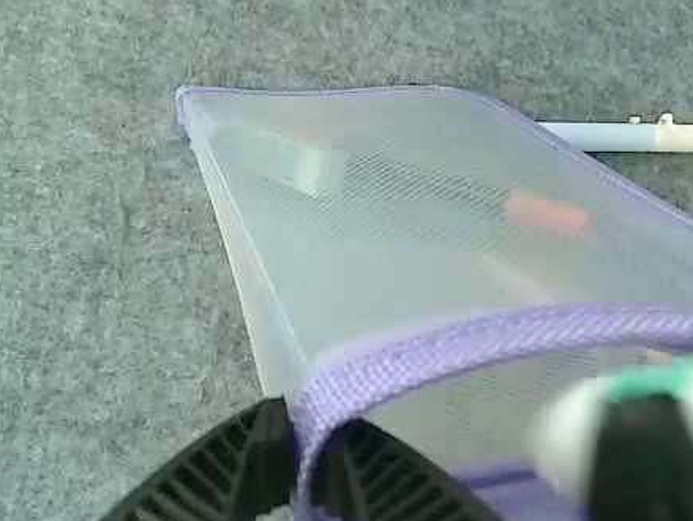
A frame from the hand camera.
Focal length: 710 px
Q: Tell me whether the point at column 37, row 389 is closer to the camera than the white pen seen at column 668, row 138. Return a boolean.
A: true
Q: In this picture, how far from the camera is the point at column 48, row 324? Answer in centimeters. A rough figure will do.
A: 28 centimeters
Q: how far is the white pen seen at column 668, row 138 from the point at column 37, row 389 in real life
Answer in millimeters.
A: 290 millimeters
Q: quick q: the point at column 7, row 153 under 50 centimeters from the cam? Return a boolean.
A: true
